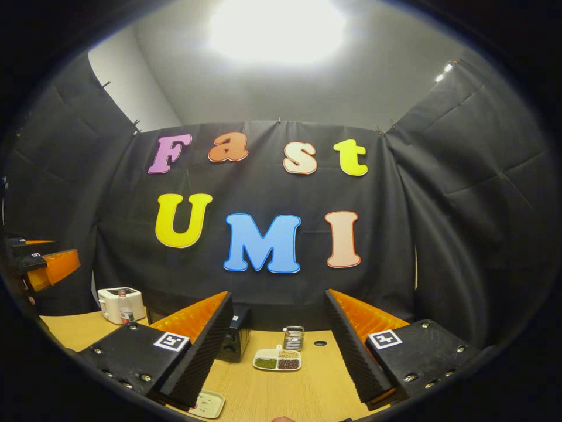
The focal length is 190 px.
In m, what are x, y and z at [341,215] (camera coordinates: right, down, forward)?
(0.290, 0.023, 0.860)

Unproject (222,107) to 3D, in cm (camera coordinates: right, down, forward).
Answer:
(-85.4, -175.2, 229.3)

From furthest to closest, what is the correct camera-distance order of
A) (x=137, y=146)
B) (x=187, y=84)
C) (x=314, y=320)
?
(x=187, y=84), (x=137, y=146), (x=314, y=320)

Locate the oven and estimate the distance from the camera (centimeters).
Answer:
(235, 339), 41.4 centimeters

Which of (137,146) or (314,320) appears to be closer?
(314,320)

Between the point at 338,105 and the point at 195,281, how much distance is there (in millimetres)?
2750

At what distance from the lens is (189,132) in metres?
1.011

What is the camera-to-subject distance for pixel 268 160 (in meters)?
0.949

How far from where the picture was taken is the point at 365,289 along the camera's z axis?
749mm

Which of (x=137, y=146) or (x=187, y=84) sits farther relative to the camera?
(x=187, y=84)

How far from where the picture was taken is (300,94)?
6.692 feet

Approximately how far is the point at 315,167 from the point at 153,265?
3.288 feet

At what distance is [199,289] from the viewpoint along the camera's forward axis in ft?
2.316

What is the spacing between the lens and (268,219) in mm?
828

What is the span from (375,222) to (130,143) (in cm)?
165.0

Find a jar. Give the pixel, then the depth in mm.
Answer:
(293, 338), 538 mm

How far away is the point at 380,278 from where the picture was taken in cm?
75.5

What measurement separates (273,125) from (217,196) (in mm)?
627

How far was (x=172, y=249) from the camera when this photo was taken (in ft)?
2.474

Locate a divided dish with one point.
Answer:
[278,360]
